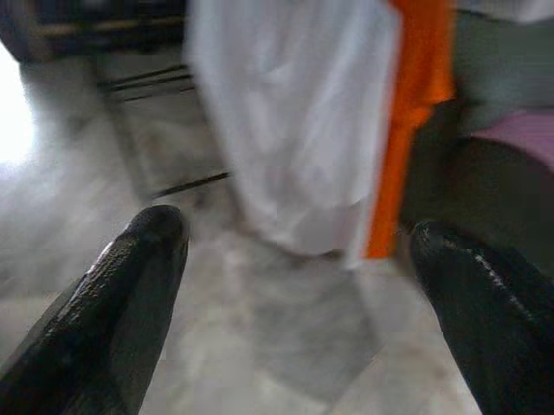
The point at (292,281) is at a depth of 93cm.
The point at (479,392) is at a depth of 7cm.
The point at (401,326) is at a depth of 88cm.
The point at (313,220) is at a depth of 85cm.
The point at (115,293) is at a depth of 6cm.
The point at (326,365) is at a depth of 81cm.
